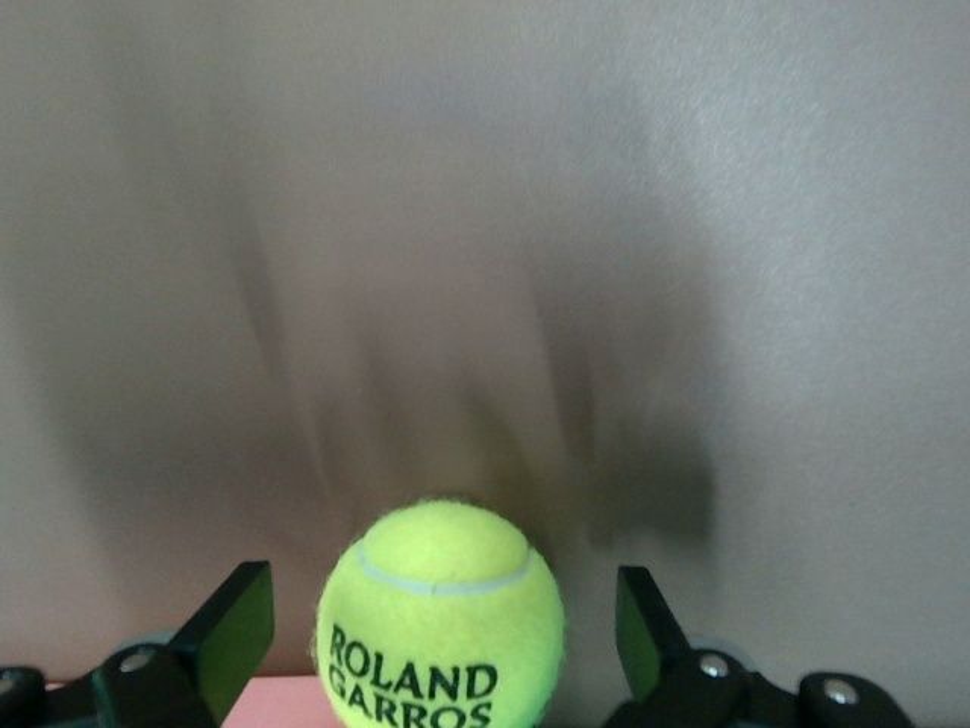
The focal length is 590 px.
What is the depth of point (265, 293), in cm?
18.6
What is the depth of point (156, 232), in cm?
19.0
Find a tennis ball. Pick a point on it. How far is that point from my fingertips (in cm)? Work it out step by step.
Where the fingertips would meet: pixel (450, 580), depth ~ 16.4 cm
Tennis ball: pixel (443, 621), depth ~ 13.5 cm
Forward = object depth - fingertip depth = 13.5 - 16.4 = -2.9 cm
Right of the fingertips ~ 0.0 cm
Down from the fingertips ~ -0.1 cm
Straight-line distance = sqrt(forward**2 + right**2 + down**2) = sqrt((-2.9)**2 + 0.0**2 + (-0.1)**2) = 2.9 cm
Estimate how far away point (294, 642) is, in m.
0.215
